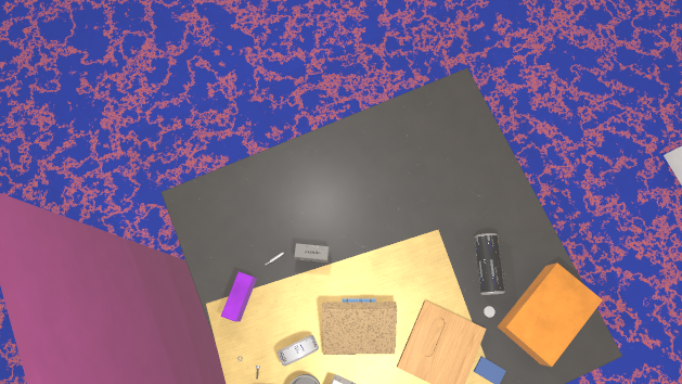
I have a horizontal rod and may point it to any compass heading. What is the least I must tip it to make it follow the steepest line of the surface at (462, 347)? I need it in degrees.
Roughly 0 degrees.
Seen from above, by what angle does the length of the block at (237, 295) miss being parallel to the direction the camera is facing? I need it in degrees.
Roughly 22 degrees.
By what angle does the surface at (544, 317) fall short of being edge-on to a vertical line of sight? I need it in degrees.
Roughly 90 degrees.
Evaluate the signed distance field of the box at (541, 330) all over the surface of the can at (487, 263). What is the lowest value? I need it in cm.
Roughly 4.0cm.
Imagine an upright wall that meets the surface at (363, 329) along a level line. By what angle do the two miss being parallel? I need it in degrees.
Roughly 55 degrees.
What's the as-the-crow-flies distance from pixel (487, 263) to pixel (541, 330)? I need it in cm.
Roughly 17.7cm.
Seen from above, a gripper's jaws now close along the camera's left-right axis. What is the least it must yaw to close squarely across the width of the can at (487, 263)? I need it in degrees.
Roughly 1 degree.
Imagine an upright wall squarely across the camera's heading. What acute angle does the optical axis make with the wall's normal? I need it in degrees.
Roughly 75 degrees.
